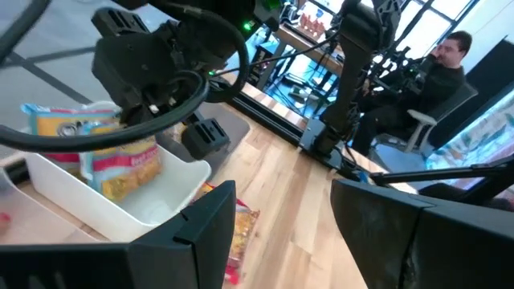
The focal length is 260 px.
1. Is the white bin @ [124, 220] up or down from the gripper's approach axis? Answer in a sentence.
To aim directly at the white bin @ [124, 220], the end effector must shift, in its own frame, down.
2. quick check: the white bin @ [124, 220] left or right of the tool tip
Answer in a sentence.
The white bin @ [124, 220] lies to the gripper's left.
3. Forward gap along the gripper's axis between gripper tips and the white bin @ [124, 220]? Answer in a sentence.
Ignoring sideways offset, the white bin @ [124, 220] is ahead of the fingertips along the gripper's pointing direction by 141 millimeters.
